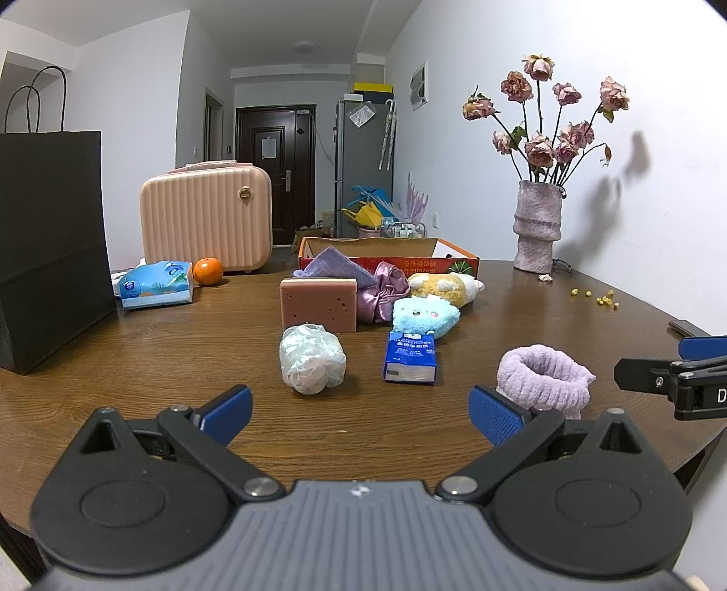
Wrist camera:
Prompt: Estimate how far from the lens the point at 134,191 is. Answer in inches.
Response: ~94.4 in.

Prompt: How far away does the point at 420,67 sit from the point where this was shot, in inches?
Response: ~82.9 in.

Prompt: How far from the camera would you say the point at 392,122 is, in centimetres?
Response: ~298.0 cm.

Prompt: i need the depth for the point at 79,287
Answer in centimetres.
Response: ~40.3 cm.

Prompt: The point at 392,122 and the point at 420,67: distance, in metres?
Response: ~0.888 m.

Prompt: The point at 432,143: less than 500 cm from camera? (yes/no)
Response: Yes.

